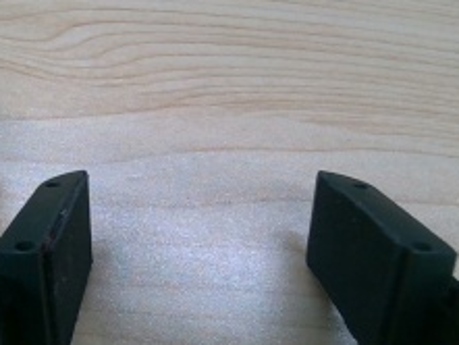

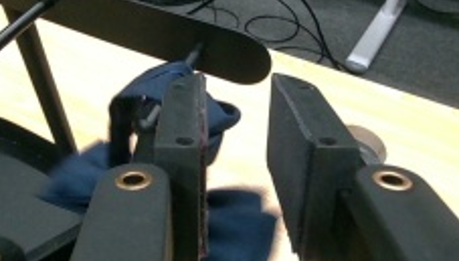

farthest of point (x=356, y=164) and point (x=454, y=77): point (x=454, y=77)
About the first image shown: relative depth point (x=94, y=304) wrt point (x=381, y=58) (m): -0.05
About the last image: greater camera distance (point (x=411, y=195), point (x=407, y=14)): point (x=407, y=14)
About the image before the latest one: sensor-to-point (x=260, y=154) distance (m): 0.13
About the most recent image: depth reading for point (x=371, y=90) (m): 0.41
